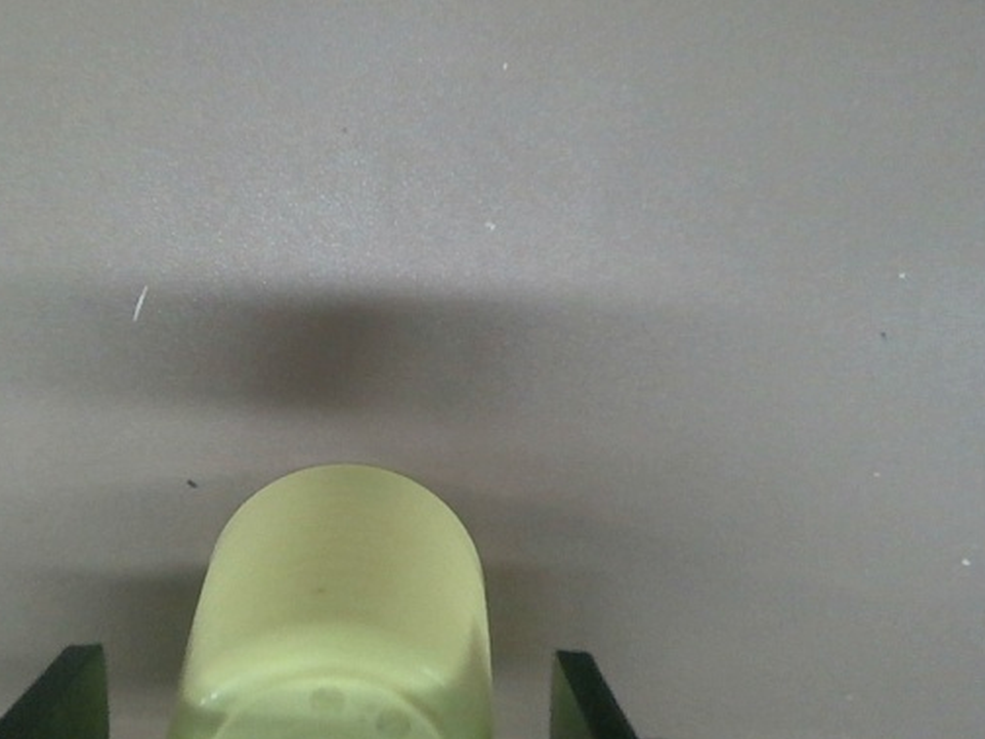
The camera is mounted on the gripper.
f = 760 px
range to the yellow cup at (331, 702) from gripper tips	43 millimetres.
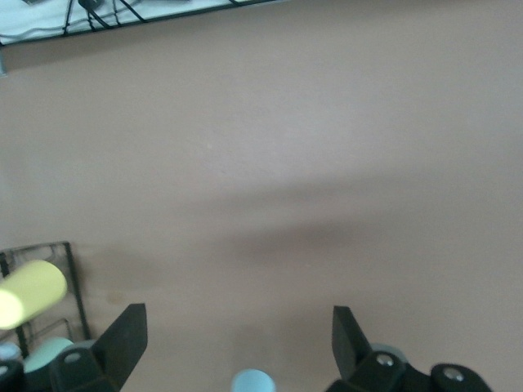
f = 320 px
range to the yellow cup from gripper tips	424 millimetres.
